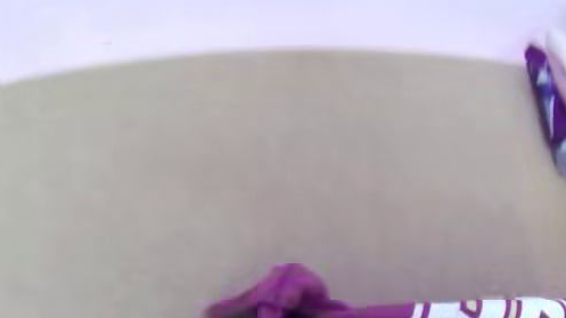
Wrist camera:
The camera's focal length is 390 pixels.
<question>Is pixel [562, 250] set back farther from the camera than pixel [70, 18]?</question>
<answer>yes</answer>
<question>Could you check if pixel [21, 277] is closer to the camera than 16 inches?</question>
<answer>yes</answer>
<question>Work out whether pixel [453, 286] or pixel [528, 187] is the more distant one.</question>
<answer>pixel [528, 187]</answer>
<question>Find out if pixel [500, 186] is farther than 20 inches from the camera</question>
<answer>no</answer>
<question>Quick one: depth of pixel [557, 239] (inches)?</question>
<answer>13.1</answer>
